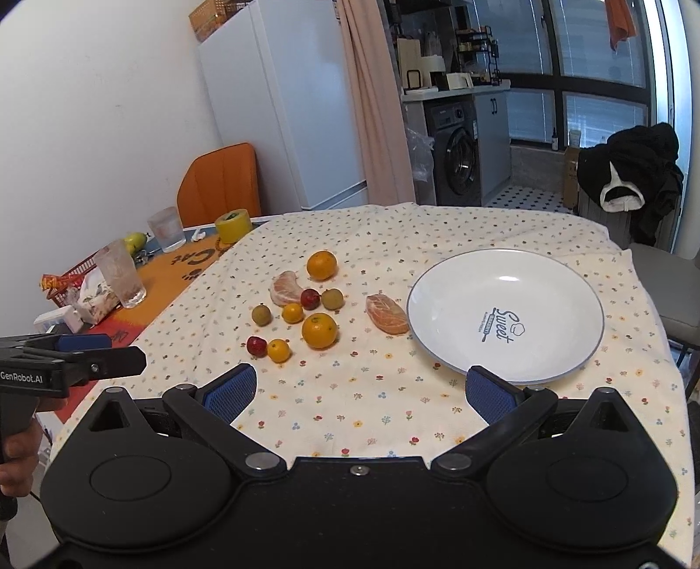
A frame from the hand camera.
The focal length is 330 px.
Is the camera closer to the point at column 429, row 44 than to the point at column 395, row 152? no
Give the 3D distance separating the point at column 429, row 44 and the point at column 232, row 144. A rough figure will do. 1.9 meters
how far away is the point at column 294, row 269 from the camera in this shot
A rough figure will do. 0.5 meters
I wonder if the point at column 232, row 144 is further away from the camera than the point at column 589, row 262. yes
